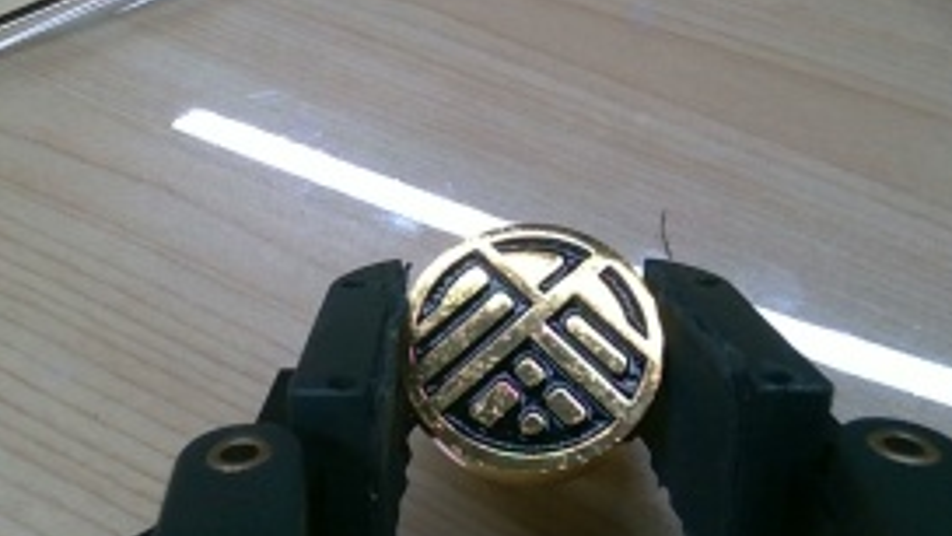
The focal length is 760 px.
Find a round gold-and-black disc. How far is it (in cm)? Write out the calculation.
Pixel: (533, 320)
Endpoints: (533, 225), (533, 478)
Span in pixels = 478 - 225 = 253 px
True span ~ 3.1 cm
Distance = focal length * true span / span in pixels = 760 * 3.1 / 253 = 9.3 cm
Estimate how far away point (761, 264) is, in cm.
13.3
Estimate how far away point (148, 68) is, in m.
0.16
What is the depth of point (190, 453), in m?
0.07
